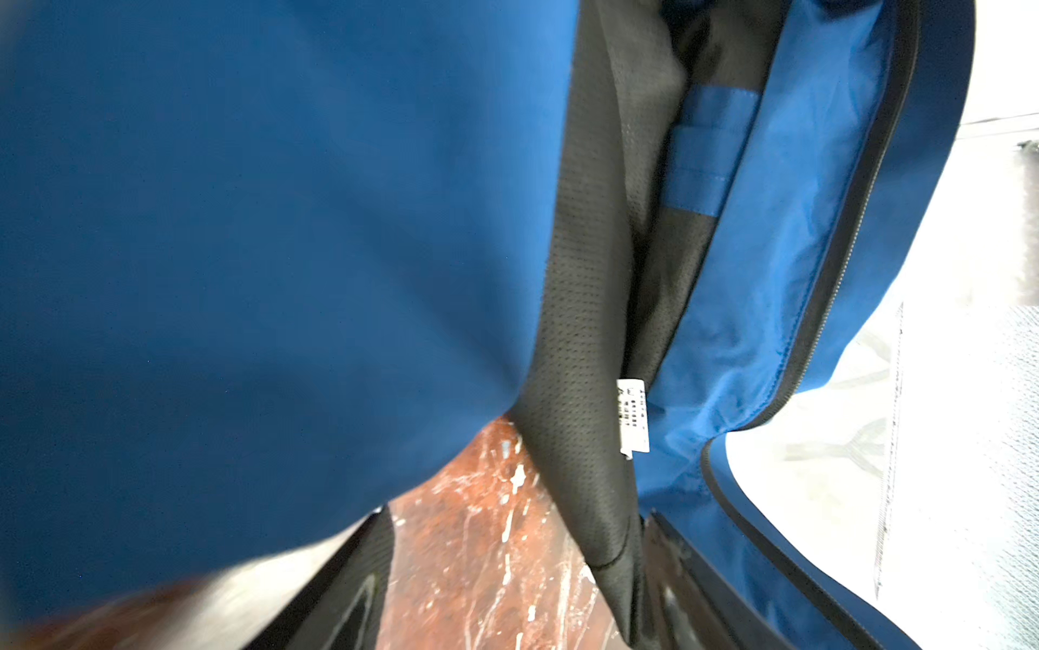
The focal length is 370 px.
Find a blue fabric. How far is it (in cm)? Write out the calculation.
Position in the image: (709, 136)
Edges: (671, 135), (739, 158)
Size in pixels = √((739 - 671)² + (158 - 135)²) = 72 px
Real size ≈ 3.3 cm
Depth = focal length × real size / size in pixels = 370 × 3.3 / 72 = 17.0 cm
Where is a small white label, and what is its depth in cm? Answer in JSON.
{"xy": [629, 387], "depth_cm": 19.1}
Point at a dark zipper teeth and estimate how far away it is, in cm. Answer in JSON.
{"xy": [907, 34], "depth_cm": 14.3}
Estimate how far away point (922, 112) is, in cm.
14.4
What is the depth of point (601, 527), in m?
0.165
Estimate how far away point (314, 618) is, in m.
0.061
